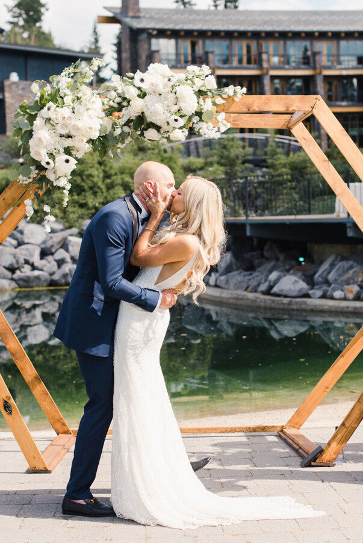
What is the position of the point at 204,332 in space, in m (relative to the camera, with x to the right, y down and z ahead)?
(0.48, 1.28, 13.21)

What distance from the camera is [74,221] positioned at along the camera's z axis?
26.1m

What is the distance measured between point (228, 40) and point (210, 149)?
14.8 metres

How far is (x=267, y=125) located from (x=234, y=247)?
57.2ft

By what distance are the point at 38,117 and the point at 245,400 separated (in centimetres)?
542

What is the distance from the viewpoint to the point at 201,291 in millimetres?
3830

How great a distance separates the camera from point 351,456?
4.66 metres

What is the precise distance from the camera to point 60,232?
2451 cm

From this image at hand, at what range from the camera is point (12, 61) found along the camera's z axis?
3703cm

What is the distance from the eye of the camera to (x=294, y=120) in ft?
15.5

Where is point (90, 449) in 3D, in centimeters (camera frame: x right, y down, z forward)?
(-52, 103, 363)

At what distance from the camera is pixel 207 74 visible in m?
4.05

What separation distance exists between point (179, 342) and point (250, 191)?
951cm

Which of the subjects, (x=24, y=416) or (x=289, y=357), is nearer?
(x=24, y=416)

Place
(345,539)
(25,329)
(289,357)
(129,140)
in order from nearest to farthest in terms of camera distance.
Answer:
(345,539) → (129,140) → (289,357) → (25,329)

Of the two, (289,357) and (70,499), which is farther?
(289,357)

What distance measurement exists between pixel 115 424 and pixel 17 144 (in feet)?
5.87

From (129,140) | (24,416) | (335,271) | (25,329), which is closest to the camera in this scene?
(129,140)

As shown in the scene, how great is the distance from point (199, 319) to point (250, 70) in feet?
103

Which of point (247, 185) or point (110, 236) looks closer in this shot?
point (110, 236)

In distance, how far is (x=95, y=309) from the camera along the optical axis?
3582 mm

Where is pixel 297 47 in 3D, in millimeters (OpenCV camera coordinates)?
(8070, -15532, 43306)

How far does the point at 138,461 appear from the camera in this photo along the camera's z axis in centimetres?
352
